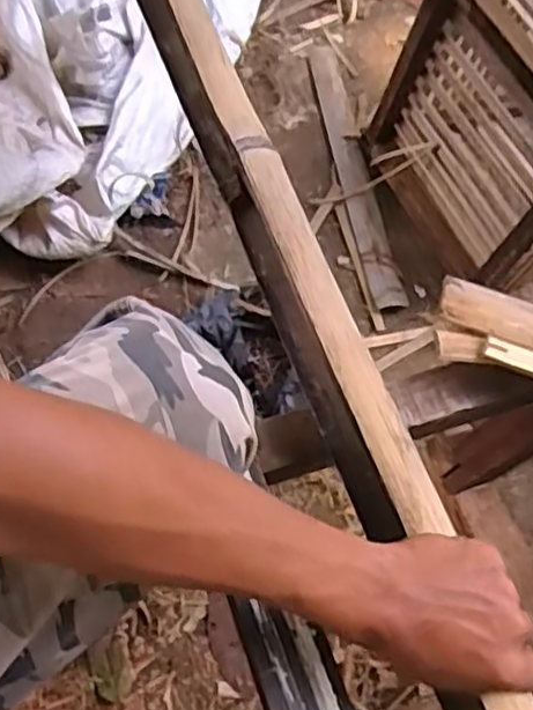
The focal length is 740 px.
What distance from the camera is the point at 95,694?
2.545 ft

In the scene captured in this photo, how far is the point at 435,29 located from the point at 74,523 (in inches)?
33.54

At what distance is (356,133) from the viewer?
114.3 centimetres

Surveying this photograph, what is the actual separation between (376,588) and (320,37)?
1066 mm

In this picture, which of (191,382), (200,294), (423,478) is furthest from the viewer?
(200,294)

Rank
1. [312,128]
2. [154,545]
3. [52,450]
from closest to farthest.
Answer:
1. [52,450]
2. [154,545]
3. [312,128]

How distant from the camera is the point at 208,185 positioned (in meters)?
1.11

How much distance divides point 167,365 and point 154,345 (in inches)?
0.58

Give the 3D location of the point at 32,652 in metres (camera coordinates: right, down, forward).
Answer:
(-0.142, 0.181, 0.431)

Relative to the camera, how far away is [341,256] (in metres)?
1.05

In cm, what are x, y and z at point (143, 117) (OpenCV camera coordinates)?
(-17.8, -33.7, 105.2)

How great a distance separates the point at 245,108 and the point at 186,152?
514 millimetres

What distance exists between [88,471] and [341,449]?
294 millimetres

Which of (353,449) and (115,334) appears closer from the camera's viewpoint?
(115,334)

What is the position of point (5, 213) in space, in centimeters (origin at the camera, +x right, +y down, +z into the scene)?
(-31.0, -16.7, 85.1)

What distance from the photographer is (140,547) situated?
1.023 ft

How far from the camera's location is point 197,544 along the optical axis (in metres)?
0.32

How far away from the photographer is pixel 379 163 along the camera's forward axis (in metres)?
1.09

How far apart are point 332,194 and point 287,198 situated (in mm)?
554

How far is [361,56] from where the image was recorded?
1254 mm

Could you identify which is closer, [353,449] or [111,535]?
[111,535]

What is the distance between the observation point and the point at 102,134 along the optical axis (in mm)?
1049
